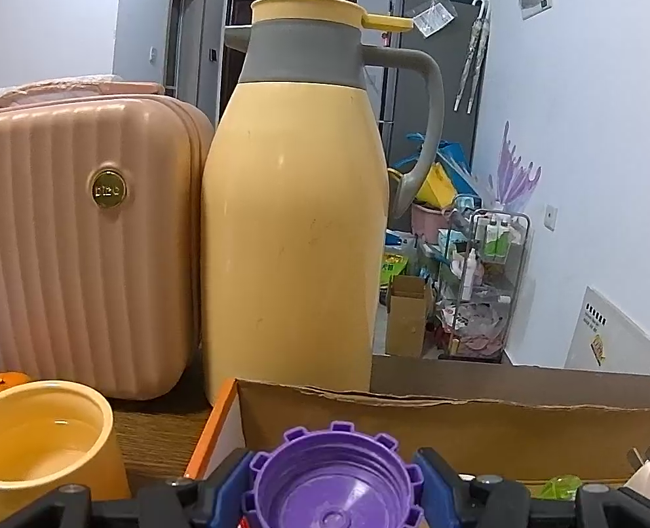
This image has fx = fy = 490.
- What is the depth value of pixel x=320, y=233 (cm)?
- 32.2cm
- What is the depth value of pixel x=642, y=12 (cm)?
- 104.5cm
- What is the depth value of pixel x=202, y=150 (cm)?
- 35.1cm
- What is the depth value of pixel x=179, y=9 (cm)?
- 338.0cm
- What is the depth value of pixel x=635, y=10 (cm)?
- 107.6cm
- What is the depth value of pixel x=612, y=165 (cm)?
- 126.5cm
